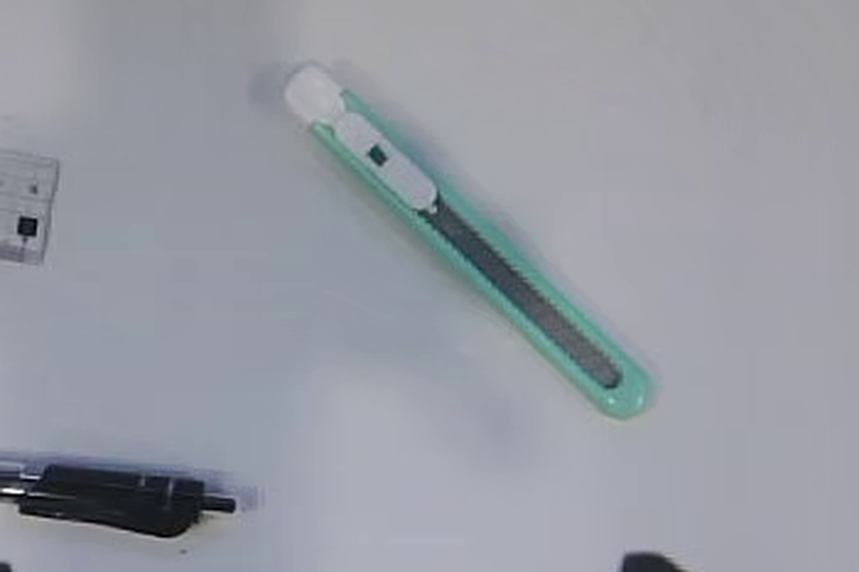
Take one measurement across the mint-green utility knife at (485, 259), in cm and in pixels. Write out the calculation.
Physical size ≈ 12.8 cm
Edge pixels: (294, 75), (641, 408)
Size in the image = √((641 − 294)² + (408 − 75)²) = 481 px
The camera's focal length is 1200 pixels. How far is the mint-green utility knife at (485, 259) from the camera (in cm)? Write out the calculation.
Distance = focal length × physical size / size in the image = 1200 × 12.8 / 481 = 31.9 cm
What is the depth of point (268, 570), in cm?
32.4
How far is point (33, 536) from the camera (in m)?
0.328
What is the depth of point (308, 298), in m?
0.330
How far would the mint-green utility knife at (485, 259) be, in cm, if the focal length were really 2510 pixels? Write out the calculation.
Distance = focal length × physical size / size in the image = 2510 × 12.8 / 481 = 66.8 cm
